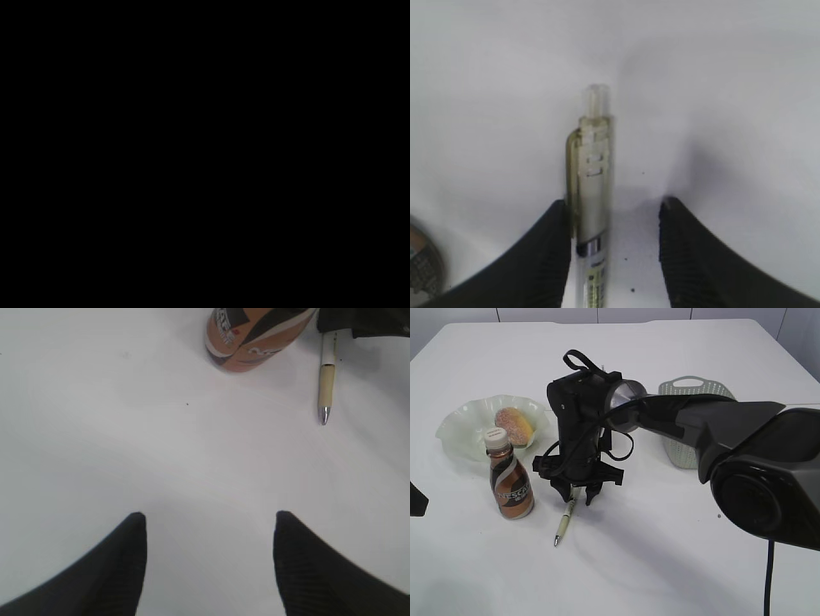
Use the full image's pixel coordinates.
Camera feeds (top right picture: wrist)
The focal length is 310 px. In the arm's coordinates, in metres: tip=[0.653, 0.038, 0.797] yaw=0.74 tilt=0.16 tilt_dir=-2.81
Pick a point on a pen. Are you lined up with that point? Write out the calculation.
Pen: pixel (591, 212)
Going straight down, the gripper lands at: (613, 207)
Gap right in the picture: about -0.007 m
Gap up in the picture: about 0.003 m
Picture right, in the arm's axes = (cos(yaw), sin(yaw)) = (cos(0.74), sin(0.74)) = (0.738, 0.674)
Picture up, in the arm's axes = (-sin(yaw), cos(yaw)) = (-0.674, 0.738)
Move = gap right * picture right + gap up * picture up = -0.007 * (0.738, 0.674) + 0.003 * (-0.674, 0.738) = (-0.007, -0.003) m
New position = tip + move = (0.653, 0.038) + (-0.007, -0.003) = (0.646, 0.035) m
Length of the move = sqrt((-0.007)^2 + (-0.003)^2) = 0.008 m
Lined up (within 0.02 m)? 0.008 < 0.02, so yes
